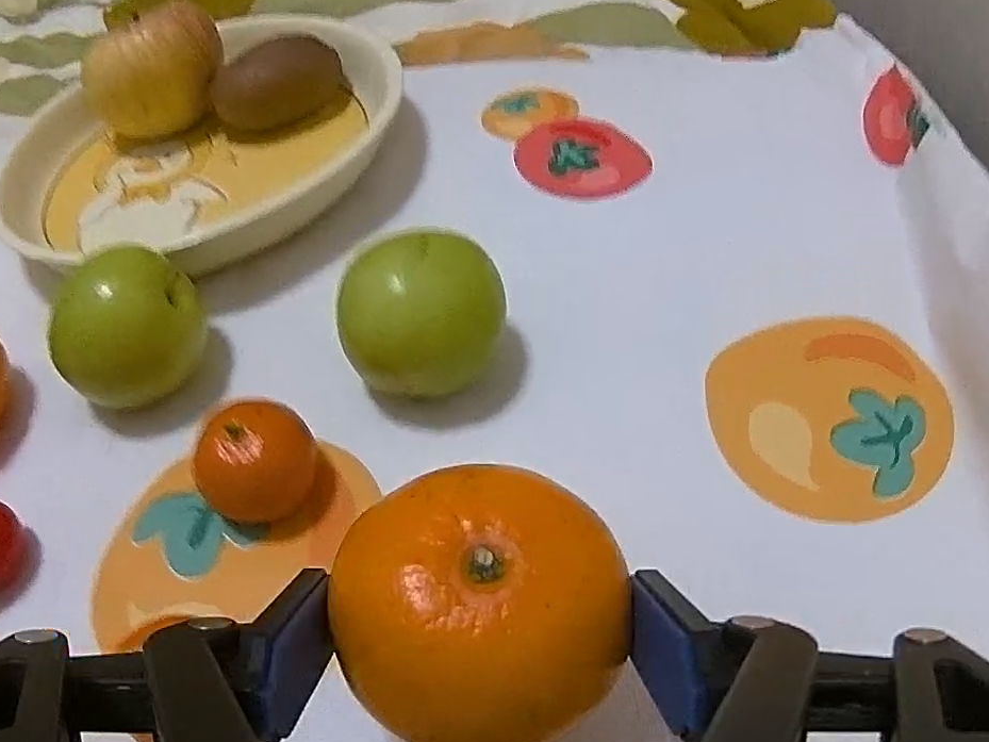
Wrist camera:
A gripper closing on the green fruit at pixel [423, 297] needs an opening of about 0.05 m.
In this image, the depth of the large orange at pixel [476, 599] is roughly 0.12 m.
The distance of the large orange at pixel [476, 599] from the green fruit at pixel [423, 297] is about 0.12 m.
